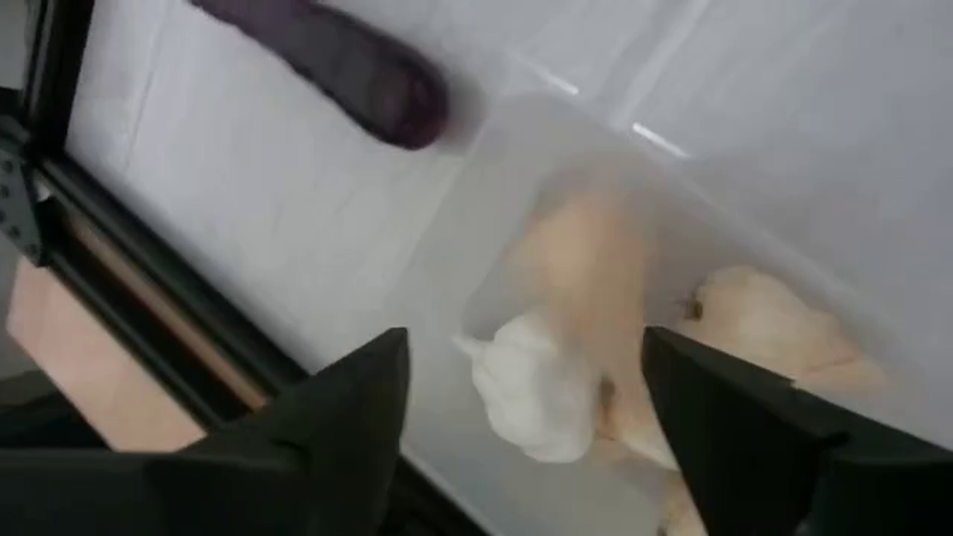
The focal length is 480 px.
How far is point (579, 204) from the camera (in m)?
0.200
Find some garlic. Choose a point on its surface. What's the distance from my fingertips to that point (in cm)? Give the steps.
Where the fingertips would meet: at (525, 357), depth ≈ 11.0 cm
Garlic: at (538, 384), depth ≈ 16.3 cm
Forward = object depth - fingertip depth = 16.3 - 11.0 = 5.3 cm
Right of the fingertips ≈ 0.9 cm
Down from the fingertips ≈ 1.9 cm
Distance = √(forward² + right² + down²) = √(5.3² + 0.9² + 1.9²) = 5.7 cm
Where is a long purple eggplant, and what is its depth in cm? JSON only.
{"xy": [368, 72], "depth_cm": 17.8}
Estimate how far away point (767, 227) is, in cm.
17.7
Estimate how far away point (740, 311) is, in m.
0.150
